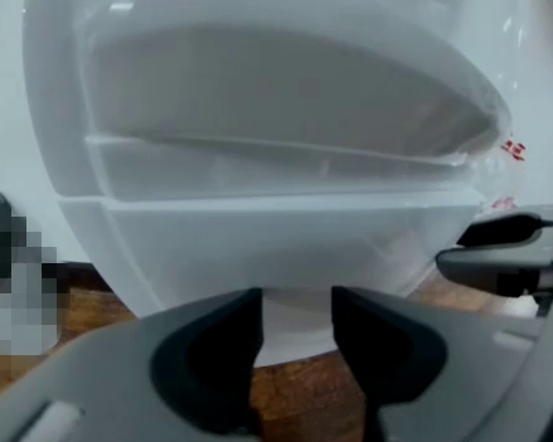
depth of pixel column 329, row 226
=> 0.094 m
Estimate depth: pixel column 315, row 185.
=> 0.085 m
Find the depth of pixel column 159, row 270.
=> 0.098 m
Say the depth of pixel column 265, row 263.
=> 0.101 m
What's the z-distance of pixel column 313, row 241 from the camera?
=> 0.097 m
